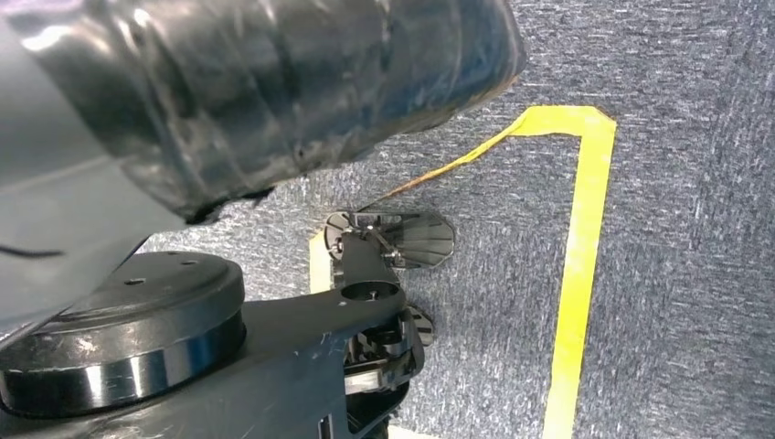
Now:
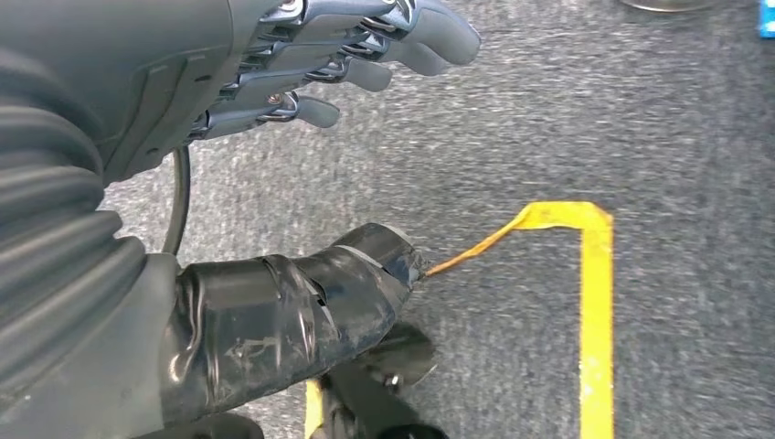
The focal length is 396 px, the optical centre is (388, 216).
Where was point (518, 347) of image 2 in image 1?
[505, 253]
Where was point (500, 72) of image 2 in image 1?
out of view
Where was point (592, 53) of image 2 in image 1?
out of view
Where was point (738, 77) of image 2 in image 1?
out of view
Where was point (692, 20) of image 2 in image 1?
out of view
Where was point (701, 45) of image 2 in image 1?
out of view
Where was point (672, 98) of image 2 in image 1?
out of view
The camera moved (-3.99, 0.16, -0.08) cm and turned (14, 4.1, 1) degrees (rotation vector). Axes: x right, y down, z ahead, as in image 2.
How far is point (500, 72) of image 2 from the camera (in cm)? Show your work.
Match in image 1: out of view, so can't triangulate
Estimated depth ≈ 42.6 cm
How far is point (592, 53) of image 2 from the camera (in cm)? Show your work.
Match in image 1: out of view, so can't triangulate
Estimated depth ≈ 41.5 cm
